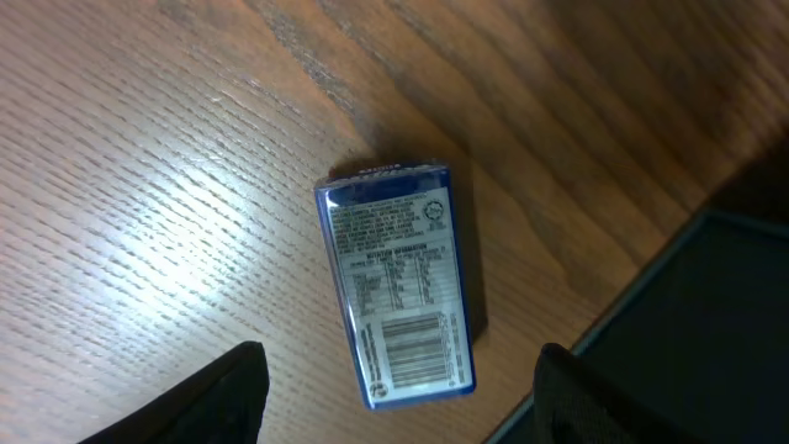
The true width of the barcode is 18 mm.
